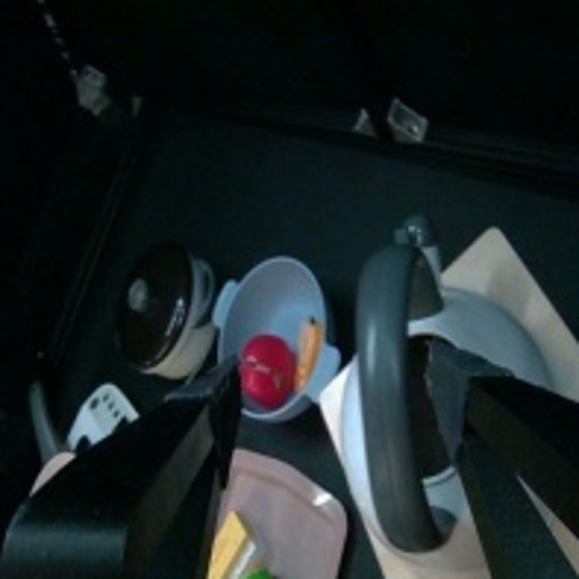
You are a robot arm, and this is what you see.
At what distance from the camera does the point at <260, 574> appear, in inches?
16.2in

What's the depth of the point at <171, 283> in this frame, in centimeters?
53.2cm

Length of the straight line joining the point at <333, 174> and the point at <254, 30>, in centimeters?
14.3cm

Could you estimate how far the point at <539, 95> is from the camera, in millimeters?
353mm

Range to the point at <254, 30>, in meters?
0.496m

